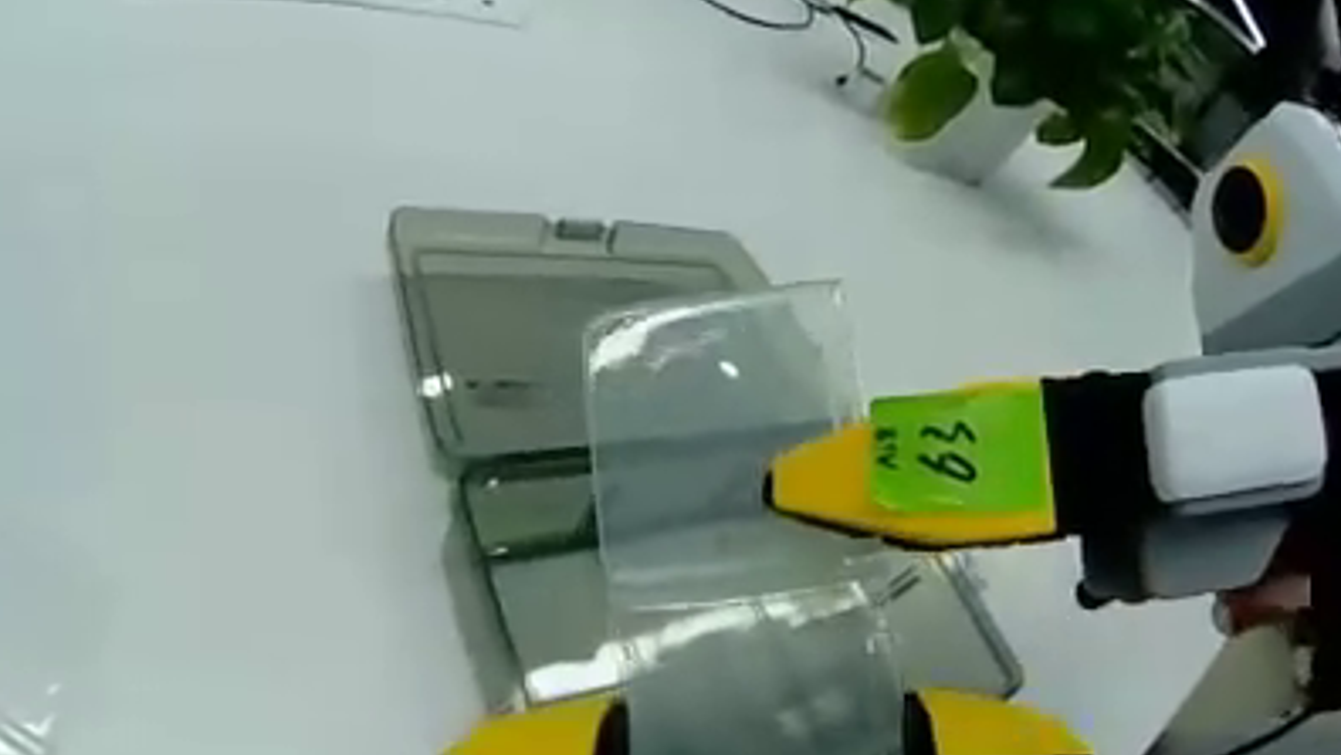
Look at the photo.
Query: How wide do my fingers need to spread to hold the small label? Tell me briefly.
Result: To fit around the small label, the fingers should spread 2.0 centimetres.
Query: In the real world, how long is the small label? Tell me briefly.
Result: The length of the small label is about 2.9 centimetres.
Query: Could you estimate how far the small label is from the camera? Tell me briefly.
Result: Looking through the camera, the small label is about 11.5 centimetres away.
